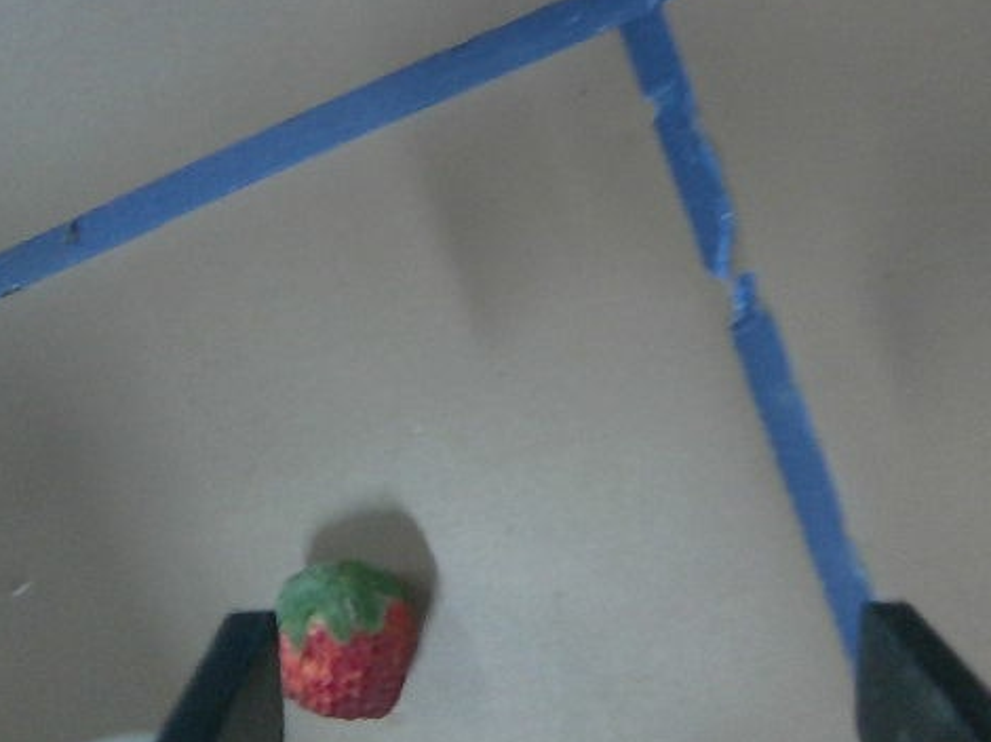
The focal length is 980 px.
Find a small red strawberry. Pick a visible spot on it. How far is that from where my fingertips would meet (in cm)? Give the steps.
Where the fingertips would meet: pixel (562, 634), depth ~ 16.0 cm
Small red strawberry: pixel (346, 616), depth ~ 21.0 cm
Ahead = object depth - fingertip depth = 21.0 - 16.0 = 5.0 cm
Right of the fingertips ~ -4.3 cm
Down from the fingertips ~ 1.4 cm
Distance = sqrt(ahead**2 + right**2 + down**2) = sqrt(5.0**2 + (-4.3)**2 + 1.4**2) = 6.7 cm
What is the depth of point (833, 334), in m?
0.203
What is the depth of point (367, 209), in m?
0.217
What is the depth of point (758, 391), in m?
0.207
